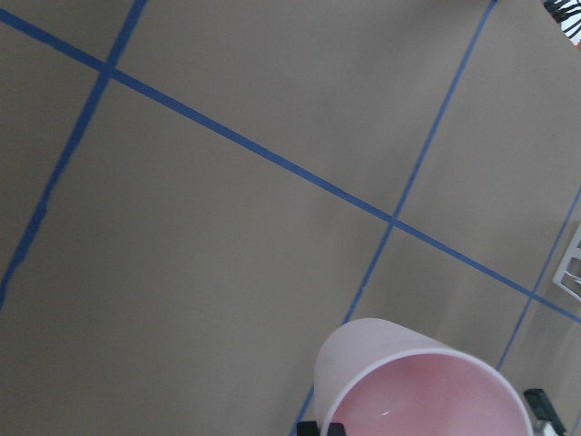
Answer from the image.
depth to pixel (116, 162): 41.4 cm
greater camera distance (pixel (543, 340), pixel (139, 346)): Pixel (543, 340)
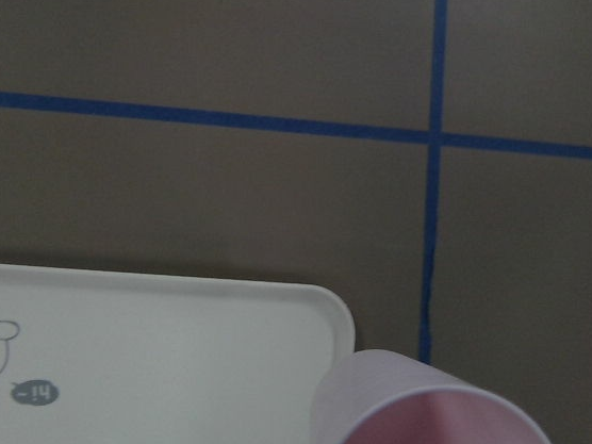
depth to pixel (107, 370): 31.9 cm
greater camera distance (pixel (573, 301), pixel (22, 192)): Pixel (573, 301)
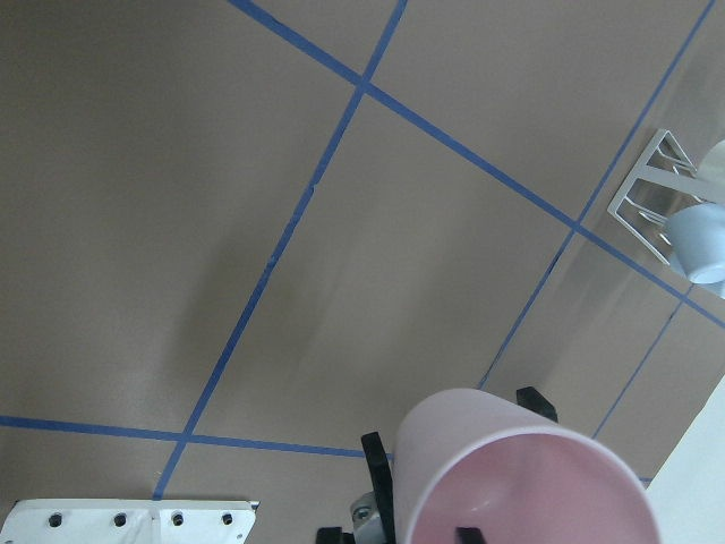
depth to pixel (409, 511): 22.8 cm
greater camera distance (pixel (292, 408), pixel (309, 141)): Pixel (292, 408)
